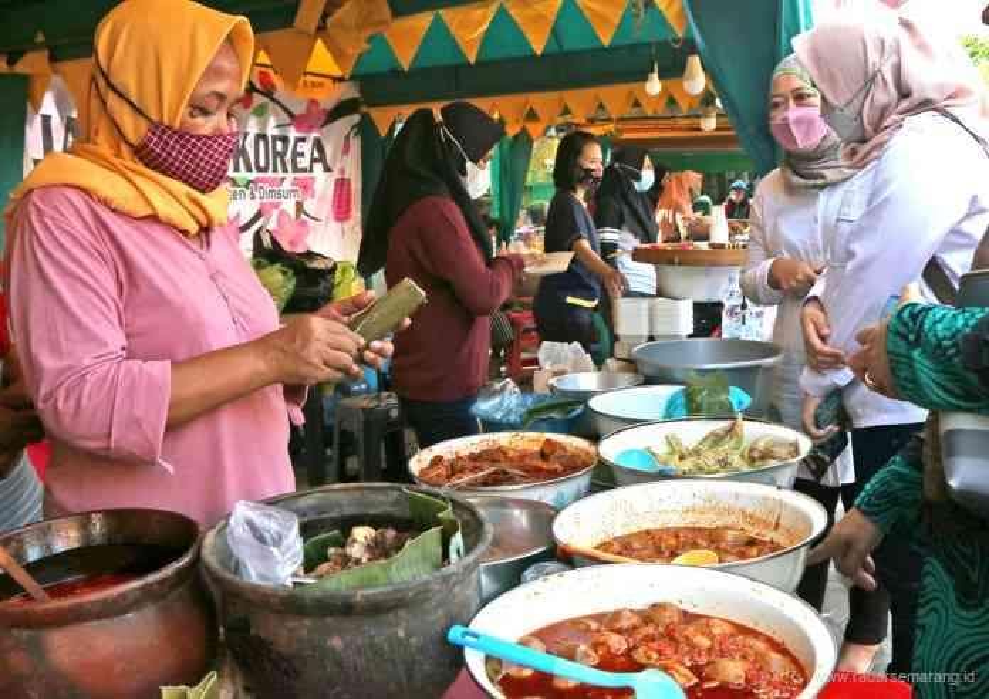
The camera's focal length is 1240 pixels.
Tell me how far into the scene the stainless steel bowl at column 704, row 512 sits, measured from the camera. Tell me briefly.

Somewhere near 5.6 feet.

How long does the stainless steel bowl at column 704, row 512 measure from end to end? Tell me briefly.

About 1.1 feet, I think.

